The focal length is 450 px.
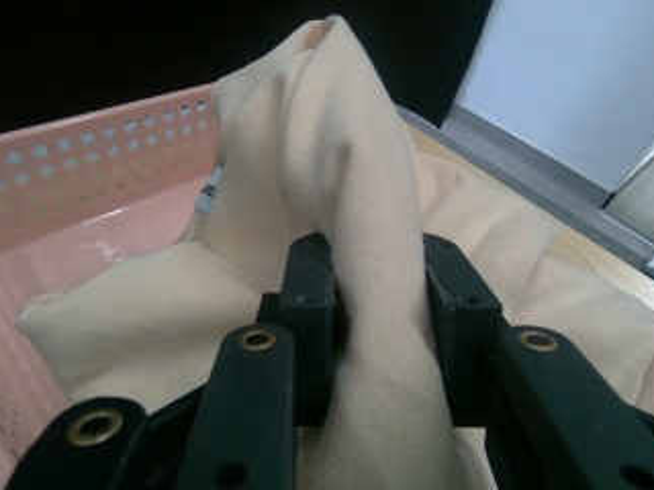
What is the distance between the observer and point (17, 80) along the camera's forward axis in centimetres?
72.1

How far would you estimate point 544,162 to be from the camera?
163.7 centimetres

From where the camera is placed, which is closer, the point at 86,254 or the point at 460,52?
the point at 86,254

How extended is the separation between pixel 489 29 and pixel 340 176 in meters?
1.711

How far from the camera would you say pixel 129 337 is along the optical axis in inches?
4.30

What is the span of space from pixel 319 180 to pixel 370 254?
0.023 meters

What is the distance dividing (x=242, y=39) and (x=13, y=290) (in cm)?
86.0

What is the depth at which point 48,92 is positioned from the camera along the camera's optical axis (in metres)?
0.764

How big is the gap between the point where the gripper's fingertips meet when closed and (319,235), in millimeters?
17

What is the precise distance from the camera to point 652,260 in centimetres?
139.0

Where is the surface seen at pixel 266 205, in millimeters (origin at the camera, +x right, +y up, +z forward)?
(-17, 11, 126)

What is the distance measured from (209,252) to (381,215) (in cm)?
7.0

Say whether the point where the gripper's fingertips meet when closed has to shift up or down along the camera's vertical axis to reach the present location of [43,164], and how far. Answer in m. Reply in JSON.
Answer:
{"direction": "up", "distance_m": 0.059}

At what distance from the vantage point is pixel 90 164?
1.021 ft

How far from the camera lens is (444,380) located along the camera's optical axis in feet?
0.247

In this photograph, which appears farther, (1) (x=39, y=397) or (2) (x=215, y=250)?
(1) (x=39, y=397)

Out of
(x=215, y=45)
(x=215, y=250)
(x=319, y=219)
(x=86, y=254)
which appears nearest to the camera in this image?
(x=319, y=219)

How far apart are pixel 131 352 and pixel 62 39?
81.8cm

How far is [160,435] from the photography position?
0.204ft

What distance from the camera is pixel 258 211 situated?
12.8cm

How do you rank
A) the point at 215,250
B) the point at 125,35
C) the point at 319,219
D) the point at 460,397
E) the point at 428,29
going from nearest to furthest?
the point at 460,397 → the point at 319,219 → the point at 215,250 → the point at 125,35 → the point at 428,29

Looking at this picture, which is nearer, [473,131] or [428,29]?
[428,29]

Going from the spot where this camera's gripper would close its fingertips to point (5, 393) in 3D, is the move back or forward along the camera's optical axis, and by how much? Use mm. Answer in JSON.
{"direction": "forward", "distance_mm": 125}

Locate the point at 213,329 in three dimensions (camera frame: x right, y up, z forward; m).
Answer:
(-0.030, -0.022, 0.117)

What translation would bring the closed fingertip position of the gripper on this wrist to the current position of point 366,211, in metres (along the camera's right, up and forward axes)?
(-0.002, 0.013, -0.025)

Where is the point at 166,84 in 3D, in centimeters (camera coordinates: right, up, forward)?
(-33.2, 33.3, 92.1)

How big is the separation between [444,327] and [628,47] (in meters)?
1.660
